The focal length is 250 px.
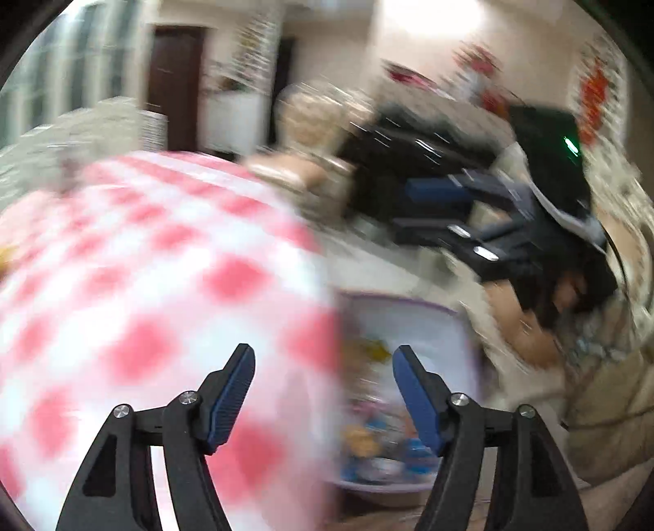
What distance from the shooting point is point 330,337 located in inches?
7.79

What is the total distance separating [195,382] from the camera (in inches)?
5.83

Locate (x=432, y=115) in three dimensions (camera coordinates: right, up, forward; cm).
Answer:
(76.9, 115.4, 134.4)

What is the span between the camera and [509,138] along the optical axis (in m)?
1.125

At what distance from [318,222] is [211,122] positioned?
8.177ft

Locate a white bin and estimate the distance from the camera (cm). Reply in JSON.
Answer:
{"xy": [458, 326], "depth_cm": 43.0}

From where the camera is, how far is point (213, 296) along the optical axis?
209 mm

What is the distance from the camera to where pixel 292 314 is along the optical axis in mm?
208

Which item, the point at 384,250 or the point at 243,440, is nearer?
the point at 243,440

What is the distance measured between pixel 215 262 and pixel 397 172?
1764mm

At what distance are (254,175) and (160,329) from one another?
0.380 meters

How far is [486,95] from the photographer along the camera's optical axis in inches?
42.42

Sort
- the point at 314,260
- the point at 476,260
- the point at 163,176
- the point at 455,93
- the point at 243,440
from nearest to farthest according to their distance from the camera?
the point at 243,440, the point at 476,260, the point at 314,260, the point at 163,176, the point at 455,93

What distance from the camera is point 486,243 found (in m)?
0.148

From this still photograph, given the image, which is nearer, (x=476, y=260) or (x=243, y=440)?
(x=243, y=440)

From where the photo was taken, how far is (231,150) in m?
2.942

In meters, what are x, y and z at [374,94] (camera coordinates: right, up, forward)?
(0.388, 1.387, 1.461)

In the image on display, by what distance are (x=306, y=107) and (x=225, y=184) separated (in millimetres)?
1477
